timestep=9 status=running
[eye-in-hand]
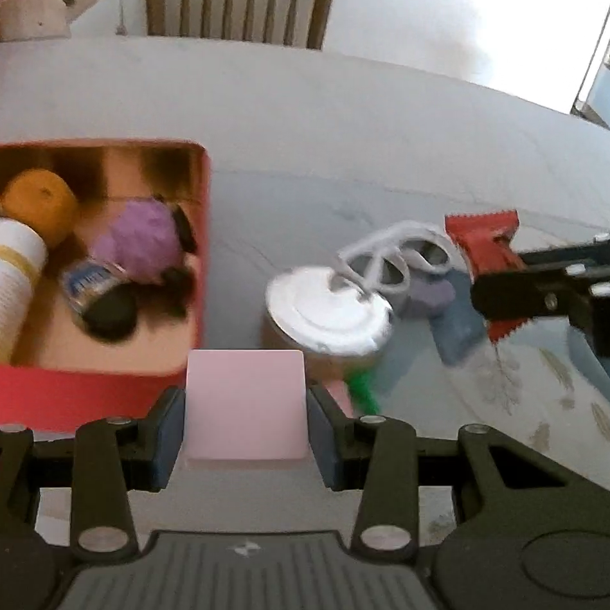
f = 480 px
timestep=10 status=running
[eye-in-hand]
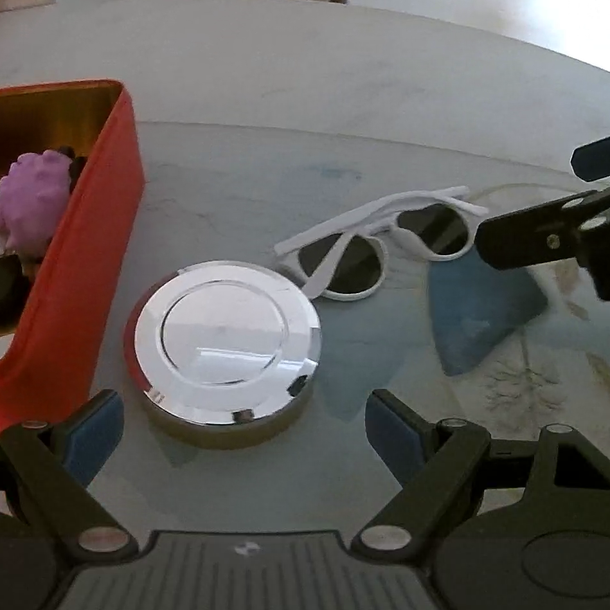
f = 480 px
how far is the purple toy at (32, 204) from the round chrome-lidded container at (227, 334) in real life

Going straight from the round chrome-lidded container at (227, 334) to the purple toy at (32, 204) covers 10.2 cm.

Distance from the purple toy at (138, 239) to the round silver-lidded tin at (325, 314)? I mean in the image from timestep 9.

The 3D distance between the round silver-lidded tin at (325, 314) and the purple toy at (138, 239) comes to 11.3 cm.

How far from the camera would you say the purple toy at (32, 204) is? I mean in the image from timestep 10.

The distance from the camera to the purple toy at (32, 204) is 19.3 cm.

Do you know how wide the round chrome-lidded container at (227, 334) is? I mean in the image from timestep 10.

Side to side, the width of the round chrome-lidded container at (227, 334) is about 7.3 cm.

